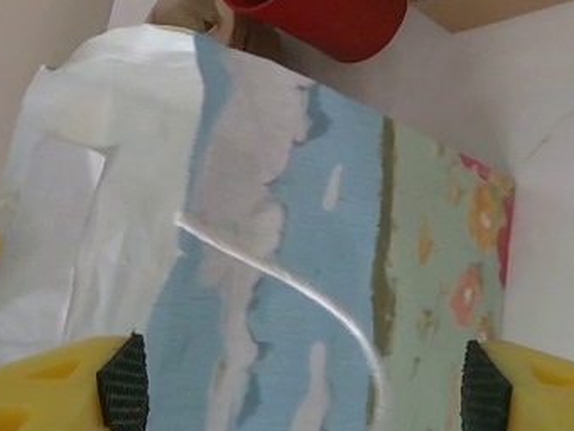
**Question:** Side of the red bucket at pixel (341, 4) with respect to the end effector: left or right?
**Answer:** right

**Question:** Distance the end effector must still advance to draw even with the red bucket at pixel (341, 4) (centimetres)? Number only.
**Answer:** 40.6

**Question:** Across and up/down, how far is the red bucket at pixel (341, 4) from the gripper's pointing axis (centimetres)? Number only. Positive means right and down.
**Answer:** [2.8, 6.2]

